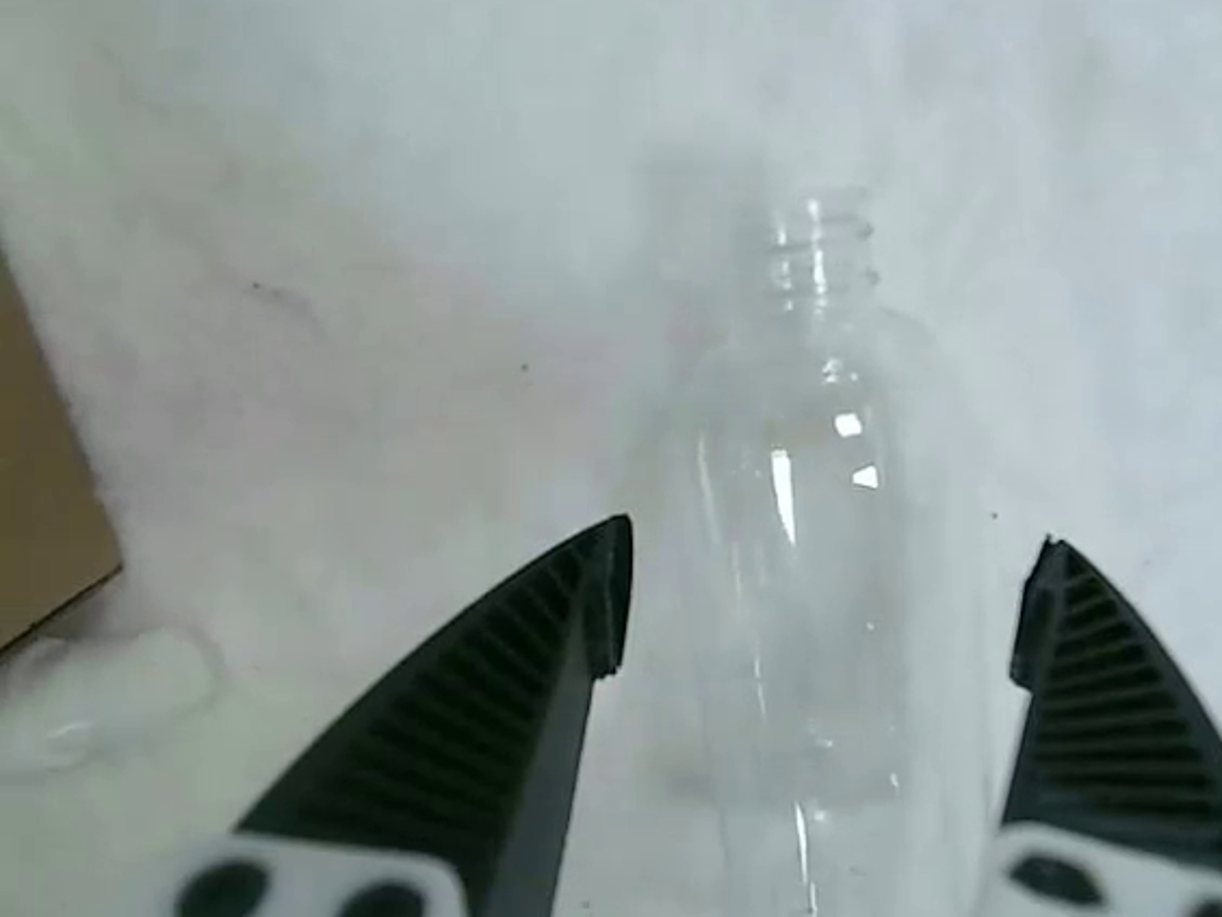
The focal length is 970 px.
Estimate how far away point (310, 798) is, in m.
0.09
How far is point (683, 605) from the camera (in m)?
0.17
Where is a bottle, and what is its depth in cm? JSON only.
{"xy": [815, 475], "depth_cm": 16.2}
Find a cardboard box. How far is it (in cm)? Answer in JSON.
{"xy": [59, 551], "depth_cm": 15.8}
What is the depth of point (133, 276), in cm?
16.1
